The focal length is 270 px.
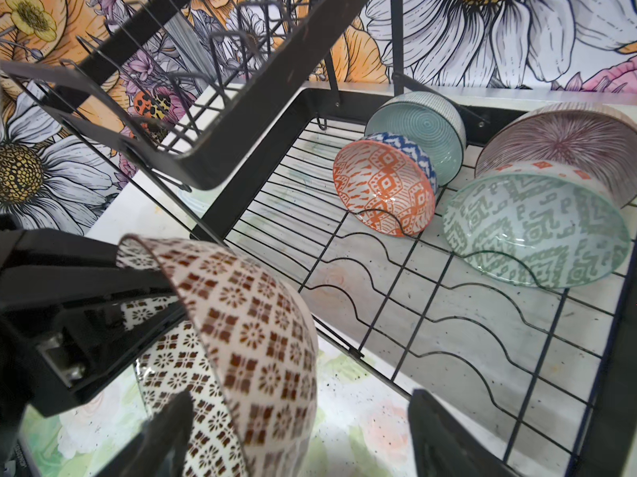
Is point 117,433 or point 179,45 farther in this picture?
point 179,45

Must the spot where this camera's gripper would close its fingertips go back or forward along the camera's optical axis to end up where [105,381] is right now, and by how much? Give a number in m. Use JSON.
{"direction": "forward", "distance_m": 0.027}

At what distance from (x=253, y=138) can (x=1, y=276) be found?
0.106 metres

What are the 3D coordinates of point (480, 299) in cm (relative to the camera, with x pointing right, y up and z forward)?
(16.1, -5.9, 27.7)

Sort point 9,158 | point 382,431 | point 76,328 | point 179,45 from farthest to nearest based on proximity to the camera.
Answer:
point 179,45 → point 9,158 → point 382,431 → point 76,328

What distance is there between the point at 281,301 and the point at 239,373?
32 mm

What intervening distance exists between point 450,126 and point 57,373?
1.056 ft

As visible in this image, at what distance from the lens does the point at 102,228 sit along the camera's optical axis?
0.523 metres

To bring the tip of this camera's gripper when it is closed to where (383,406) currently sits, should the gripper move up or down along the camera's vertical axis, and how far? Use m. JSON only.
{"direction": "down", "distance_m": 0.097}

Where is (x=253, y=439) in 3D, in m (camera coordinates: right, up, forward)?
(-0.016, -0.045, 0.061)

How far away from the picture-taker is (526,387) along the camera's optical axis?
0.768 ft

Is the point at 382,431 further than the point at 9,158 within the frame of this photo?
No

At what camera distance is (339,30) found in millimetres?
134

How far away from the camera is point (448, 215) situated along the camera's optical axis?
26.6 centimetres

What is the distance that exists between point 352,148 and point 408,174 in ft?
0.238

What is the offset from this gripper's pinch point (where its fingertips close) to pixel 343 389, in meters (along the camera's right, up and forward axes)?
(0.032, -0.091, 0.179)

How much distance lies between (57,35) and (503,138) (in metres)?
0.723

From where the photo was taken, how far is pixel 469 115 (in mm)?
312

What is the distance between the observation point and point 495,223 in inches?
11.10

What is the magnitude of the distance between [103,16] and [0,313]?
27.21 inches

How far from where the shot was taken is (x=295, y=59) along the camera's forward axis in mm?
119

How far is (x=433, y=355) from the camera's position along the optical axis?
0.264 metres

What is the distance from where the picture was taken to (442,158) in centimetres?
29.8

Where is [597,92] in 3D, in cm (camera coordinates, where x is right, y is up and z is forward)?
(35.4, 17.4, 37.8)

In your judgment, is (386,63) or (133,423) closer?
(133,423)

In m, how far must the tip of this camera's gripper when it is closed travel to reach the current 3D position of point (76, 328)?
0.102

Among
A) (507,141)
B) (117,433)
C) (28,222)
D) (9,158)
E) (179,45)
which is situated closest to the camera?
(507,141)
